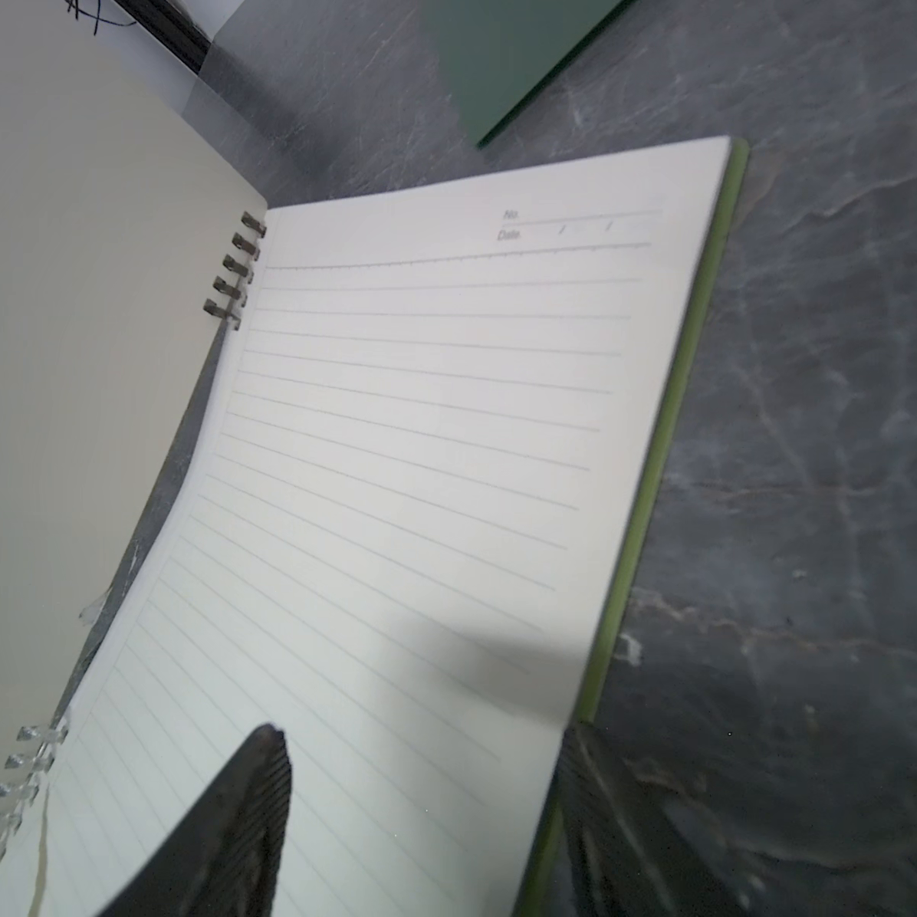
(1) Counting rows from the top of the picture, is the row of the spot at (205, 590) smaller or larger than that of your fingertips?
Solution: The row number is smaller for the spot at (205, 590).
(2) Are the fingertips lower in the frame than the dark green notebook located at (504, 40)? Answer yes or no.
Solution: Yes.
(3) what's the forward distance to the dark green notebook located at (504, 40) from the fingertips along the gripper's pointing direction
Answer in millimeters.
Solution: Roughly 171 millimeters.
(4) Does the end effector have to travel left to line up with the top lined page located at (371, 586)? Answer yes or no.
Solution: Yes.
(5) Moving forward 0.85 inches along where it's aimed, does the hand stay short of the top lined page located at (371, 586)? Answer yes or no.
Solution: Yes.
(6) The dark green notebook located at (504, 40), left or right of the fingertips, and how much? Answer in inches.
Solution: Best guess: 1.1 inches right.
